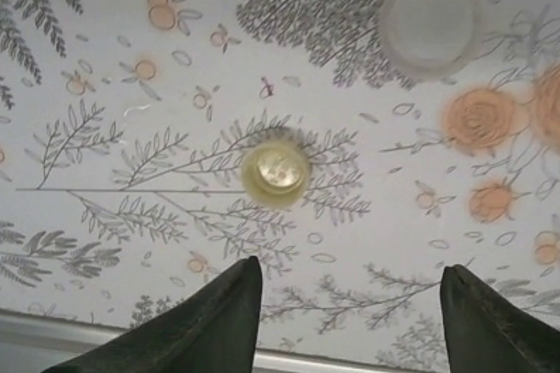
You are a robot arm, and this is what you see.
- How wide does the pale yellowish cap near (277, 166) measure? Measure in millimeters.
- about 31 mm
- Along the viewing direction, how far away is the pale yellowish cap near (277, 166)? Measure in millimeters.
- about 254 mm
